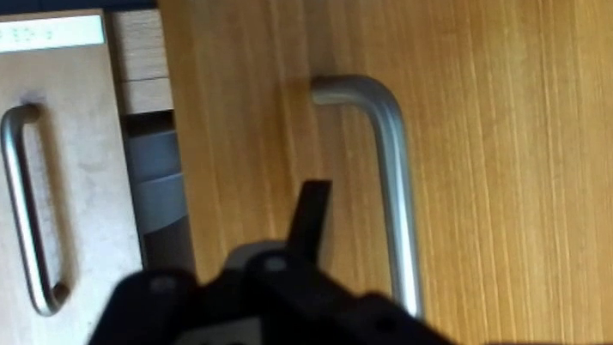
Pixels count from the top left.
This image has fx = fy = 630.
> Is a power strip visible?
No.
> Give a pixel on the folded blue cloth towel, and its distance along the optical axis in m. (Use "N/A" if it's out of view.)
N/A
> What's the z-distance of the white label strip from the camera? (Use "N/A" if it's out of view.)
Estimated at 0.338 m.
